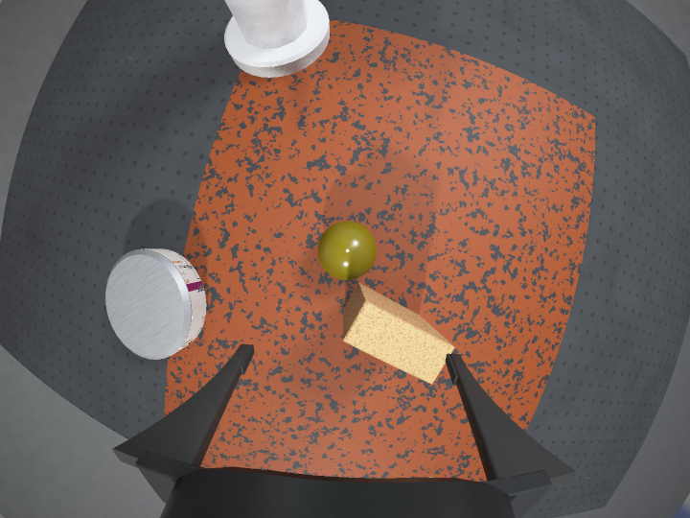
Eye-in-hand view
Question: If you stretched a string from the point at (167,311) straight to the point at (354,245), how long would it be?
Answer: 5.5 inches

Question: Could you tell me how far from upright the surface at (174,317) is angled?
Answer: 90 degrees

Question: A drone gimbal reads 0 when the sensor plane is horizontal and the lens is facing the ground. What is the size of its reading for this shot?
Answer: 2 degrees

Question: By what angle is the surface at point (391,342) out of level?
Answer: 0 degrees

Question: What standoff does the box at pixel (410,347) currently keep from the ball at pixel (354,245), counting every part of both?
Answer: 0.2 inches

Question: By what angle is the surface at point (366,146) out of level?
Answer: 0 degrees

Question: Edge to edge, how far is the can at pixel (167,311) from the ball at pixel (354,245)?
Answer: 3.7 inches

